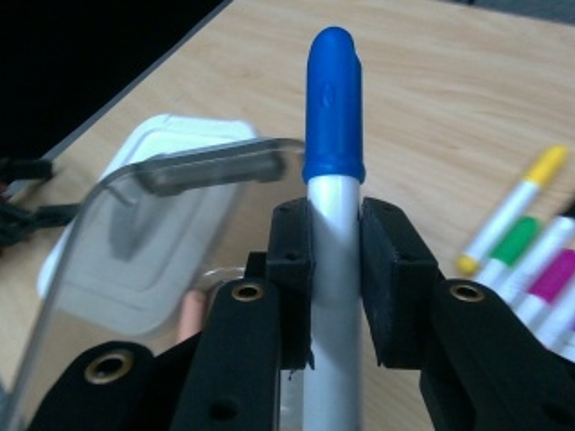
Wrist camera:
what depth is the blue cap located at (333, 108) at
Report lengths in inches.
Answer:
4.5 in
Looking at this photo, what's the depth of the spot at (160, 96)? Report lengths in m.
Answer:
0.505 m
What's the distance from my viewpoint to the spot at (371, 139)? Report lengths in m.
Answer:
0.377 m
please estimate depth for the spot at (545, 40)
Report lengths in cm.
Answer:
38.3 cm
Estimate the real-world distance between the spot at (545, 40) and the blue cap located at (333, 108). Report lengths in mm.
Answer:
391 mm
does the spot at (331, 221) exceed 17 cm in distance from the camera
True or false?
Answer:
False
